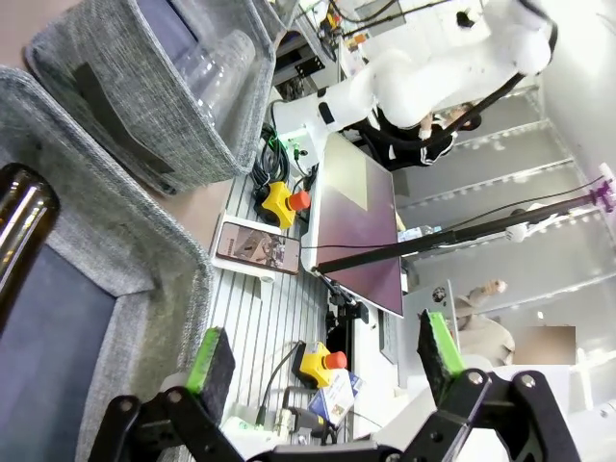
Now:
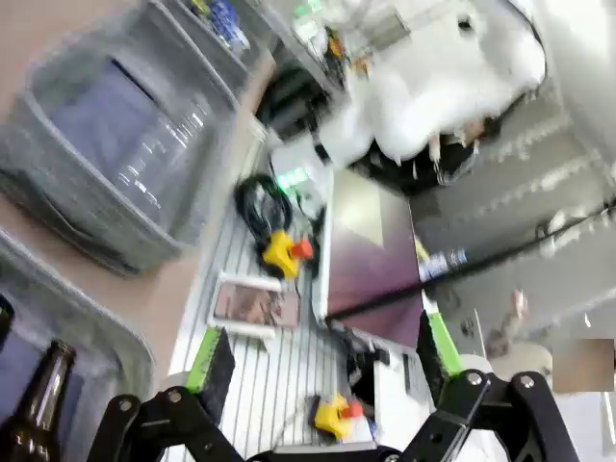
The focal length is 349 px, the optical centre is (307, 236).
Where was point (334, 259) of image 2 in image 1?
[323, 215]
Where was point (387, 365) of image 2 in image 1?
[366, 323]
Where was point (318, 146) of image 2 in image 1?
[322, 106]
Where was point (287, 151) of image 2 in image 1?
[289, 106]
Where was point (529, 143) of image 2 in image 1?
[506, 136]
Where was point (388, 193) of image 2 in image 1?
[373, 163]
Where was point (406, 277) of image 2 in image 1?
[386, 242]
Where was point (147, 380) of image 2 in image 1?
[202, 293]
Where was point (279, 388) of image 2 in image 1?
[269, 334]
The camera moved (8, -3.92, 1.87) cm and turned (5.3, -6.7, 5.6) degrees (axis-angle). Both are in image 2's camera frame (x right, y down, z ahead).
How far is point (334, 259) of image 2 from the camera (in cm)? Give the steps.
Match in image 1: (323, 215)
Lens distortion: small
With the camera's turn undone = (323, 215) rotated by (-5.3, 6.7, -5.6) degrees = (364, 244)
Parallax in x = 364 - 334 = 30 px
Pixels from centre = 364 - 307 = 57 px
Depth = (focal length × move right - pixels from centre × move ahead) / parallax = (349 × 8 - 57 × 1.87) / 30 = (2792 - 106.59) / 30 = 2685.41 / 30 = 89.5 cm
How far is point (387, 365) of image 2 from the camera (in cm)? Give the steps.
Match in image 1: (366, 323)
Lens distortion: too large to triangulate
Estimated depth ≈ 81.7 cm
